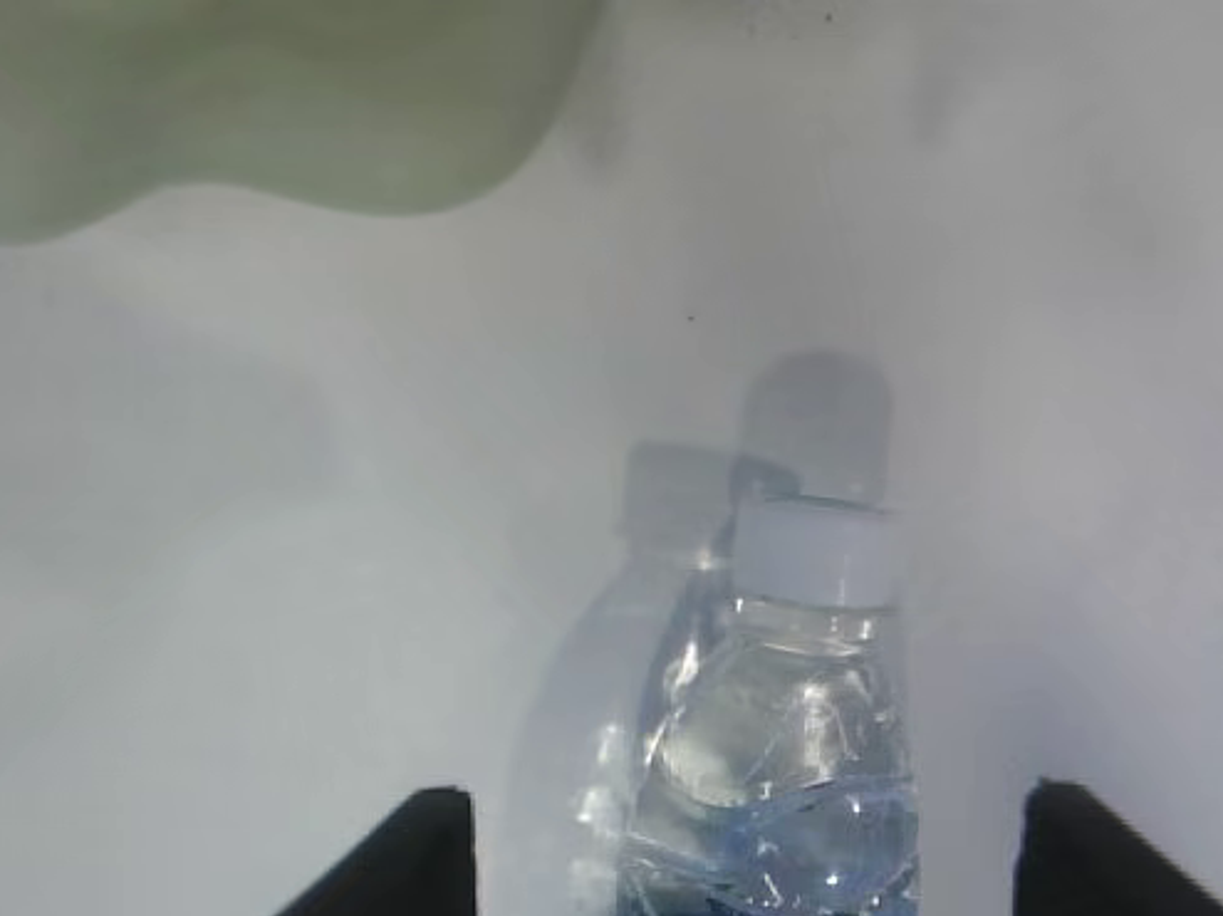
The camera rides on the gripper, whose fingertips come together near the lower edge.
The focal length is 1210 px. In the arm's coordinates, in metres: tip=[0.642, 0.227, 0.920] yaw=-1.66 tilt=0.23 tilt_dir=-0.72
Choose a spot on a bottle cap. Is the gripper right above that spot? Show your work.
Bottle cap: at (805, 550)
Spot straight below the gripper: (650, 581)
Offset right in the image ~ 0.025 m
Offset up in the image ~ 0.013 m
Image right, in the arm's axes = (cos(yaw), sin(yaw)) = (cos(-1.66), sin(-1.66)) = (-0.089, -0.996)
Image up, in the arm's axes = (-sin(yaw), cos(yaw)) = (0.996, -0.089)
Move = offset right * image right + offset up * image up = 0.025 * (-0.089, -0.996) + 0.013 * (0.996, -0.089) = (0.011, -0.026) m
Target = tip + move = (0.642, 0.227) + (0.011, -0.026) = (0.653, 0.201) m
Distance to move = sqrt(0.011**2 + (-0.026)**2) = 0.028 m
Lined up (within 0.02 m)? 0.028 >= 0.02, so no
